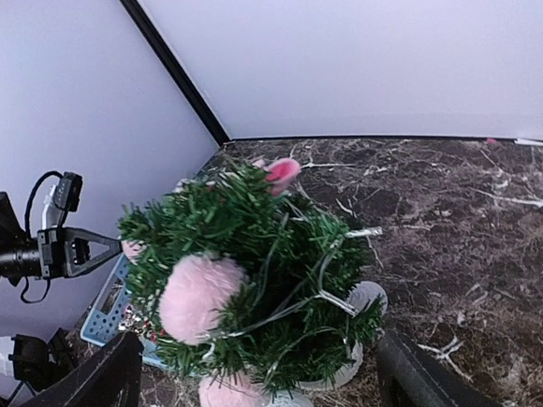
### What forward distance along the gripper's axis separates the fingertips from the big pink pompom seen at (201, 283) in mm? Format: JSON
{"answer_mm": 70}

### Tell me if the big pink pompom seen at (201, 283) is further right than the fingers. Format: JSON
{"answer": false}

